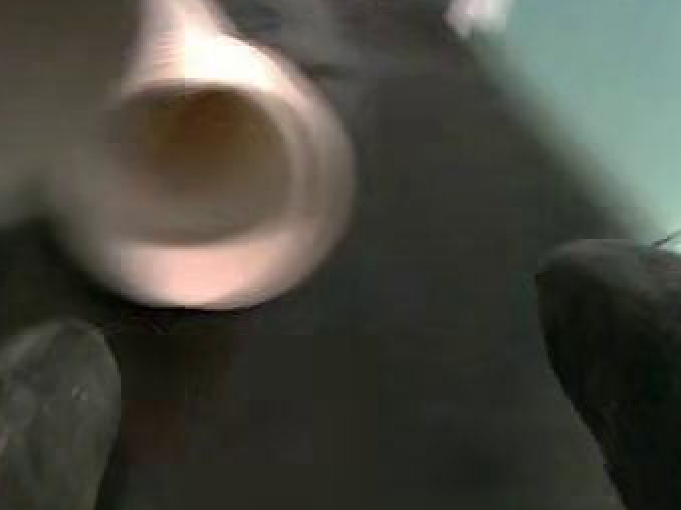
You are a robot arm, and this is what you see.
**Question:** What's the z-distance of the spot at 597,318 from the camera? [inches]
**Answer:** 3.5 inches

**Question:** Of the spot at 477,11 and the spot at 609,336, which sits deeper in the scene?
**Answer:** the spot at 477,11

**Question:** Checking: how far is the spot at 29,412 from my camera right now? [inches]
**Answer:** 2.9 inches

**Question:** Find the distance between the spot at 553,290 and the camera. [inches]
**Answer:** 3.9 inches

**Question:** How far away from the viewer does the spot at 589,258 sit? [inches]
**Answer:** 3.8 inches

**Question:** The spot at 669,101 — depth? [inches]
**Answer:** 34.2 inches

